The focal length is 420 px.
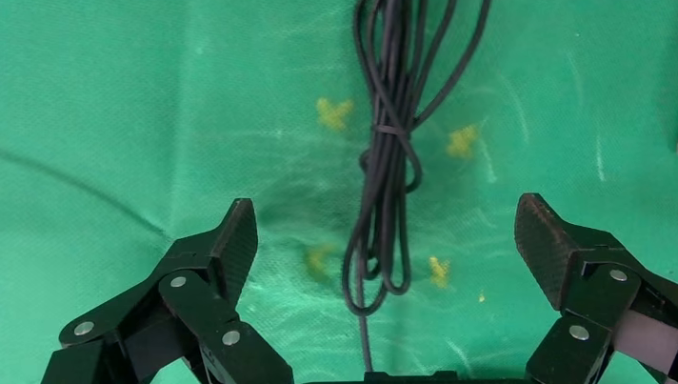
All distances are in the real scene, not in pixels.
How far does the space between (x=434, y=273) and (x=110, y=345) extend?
126 millimetres

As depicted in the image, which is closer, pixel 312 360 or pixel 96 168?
pixel 96 168

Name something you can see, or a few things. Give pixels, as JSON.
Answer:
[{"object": "cord", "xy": [385, 164]}]

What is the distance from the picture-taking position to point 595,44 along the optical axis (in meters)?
0.167

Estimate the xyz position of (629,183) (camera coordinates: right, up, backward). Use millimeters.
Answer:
(135, 4, -185)

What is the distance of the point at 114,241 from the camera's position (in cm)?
15.2

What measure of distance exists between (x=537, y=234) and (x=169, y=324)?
0.360 feet

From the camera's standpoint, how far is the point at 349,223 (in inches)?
6.52

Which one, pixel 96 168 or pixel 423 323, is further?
pixel 423 323

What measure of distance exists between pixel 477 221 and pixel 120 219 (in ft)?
0.458

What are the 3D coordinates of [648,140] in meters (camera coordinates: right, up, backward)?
(0.141, 0.024, -0.182)

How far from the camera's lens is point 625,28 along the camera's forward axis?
16.7 centimetres

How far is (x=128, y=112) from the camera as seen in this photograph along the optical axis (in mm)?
143

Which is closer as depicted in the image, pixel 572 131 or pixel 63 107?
pixel 63 107

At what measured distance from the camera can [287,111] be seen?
152 millimetres

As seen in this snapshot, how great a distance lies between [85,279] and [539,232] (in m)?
0.158

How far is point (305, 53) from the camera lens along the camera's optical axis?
148 mm

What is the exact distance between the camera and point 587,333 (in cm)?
7.9
